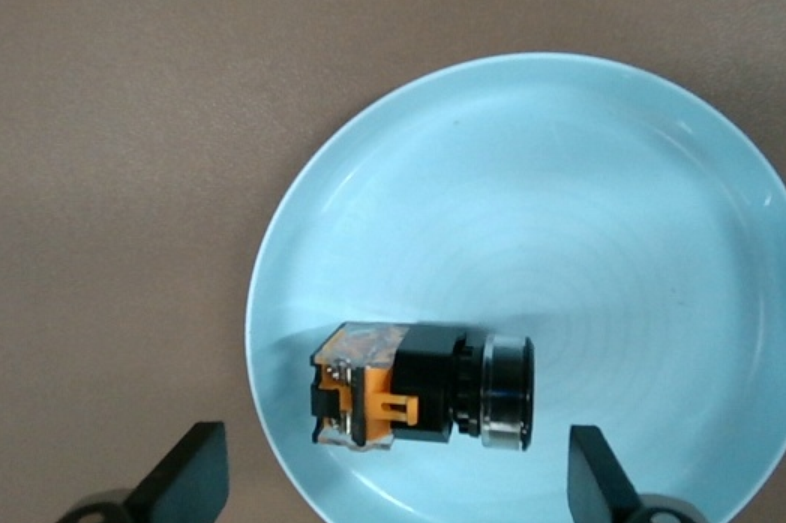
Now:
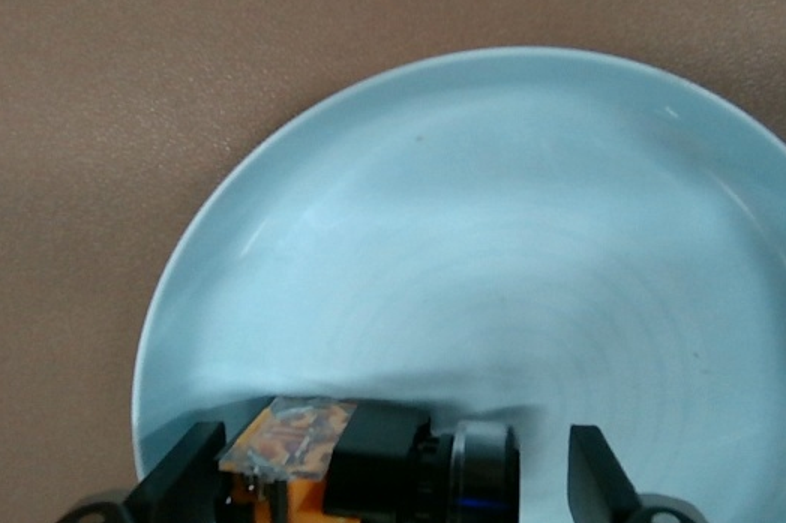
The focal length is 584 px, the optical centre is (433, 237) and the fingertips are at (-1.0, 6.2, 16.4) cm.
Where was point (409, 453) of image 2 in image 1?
[452, 354]
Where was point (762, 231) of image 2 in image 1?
[728, 198]
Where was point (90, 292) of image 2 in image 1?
[207, 243]
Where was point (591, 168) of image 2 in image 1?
[590, 146]
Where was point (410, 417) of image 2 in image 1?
[450, 332]
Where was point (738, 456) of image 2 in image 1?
[708, 370]
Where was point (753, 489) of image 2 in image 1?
[720, 396]
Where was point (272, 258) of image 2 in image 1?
[344, 215]
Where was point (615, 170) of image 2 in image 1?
[609, 148]
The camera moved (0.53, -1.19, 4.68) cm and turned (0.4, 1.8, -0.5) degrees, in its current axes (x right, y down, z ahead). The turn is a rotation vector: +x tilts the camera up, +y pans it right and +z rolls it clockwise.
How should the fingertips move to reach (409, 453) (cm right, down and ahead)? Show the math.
Same point in image 1: (452, 354)
Lens distortion: small
Without the rotation = (452, 354) rotated by (-0.4, -1.8, 0.5) degrees = (433, 358)
Parallax in y = 358 - 453 = -95 px
Pixels from centre = 358 - 237 = 121 px
Depth = (focal length · move down - pixels from centre · move ahead) / parallax = (584 · (-1.19) - 121 · 4.68) / (-95) = (-694.96 - 566.28) / (-95) = -1261.24 / (-95) = 13.3 cm
Right of the camera = (x - centre x) · depth / focal length = (409 - 433) · 13.3 / 584 = -0.5 cm
Down from the camera = (y - centre y) · depth / focal length = (453 - 237) · 13.3 / 584 = 4.9 cm
From the fingertips = (right, down, depth) - fingertips = (-0.5, 4.9, 13.3) - (-1.0, 6.2, 16.4) = (0.5, -1.3, -3.1) cm
Would closing now pinch that exact spot? maybe
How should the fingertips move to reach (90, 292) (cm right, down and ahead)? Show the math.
Same point in image 1: (207, 243)
Lens distortion: small
Without the rotation = (207, 243) rotated by (-0.4, -1.8, 0.5) degrees = (186, 245)
Parallax in x = 186 - 90 = 96 px
Pixels from centre = 186 - 433 = -247 px
Depth = (focal length · move right - pixels from centre · move ahead) / parallax = (584 · 0.53 - (-247) · 4.68) / 96 = (309.52 - (-1155.96)) / 96 = 1465.48 / 96 = 15.3 cm
Right of the camera = (x - centre x) · depth / focal length = (90 - 433) · 15.3 / 584 = -9.0 cm
Down from the camera = (y - centre y) · depth / focal length = (292 - 237) · 15.3 / 584 = 1.4 cm
From the fingertips = (right, down, depth) - fingertips = (-9.0, 1.4, 15.3) - (-1.0, 6.2, 16.4) = (-8.0, -4.8, -1.1) cm
Would closing now pinch that exact spot? no
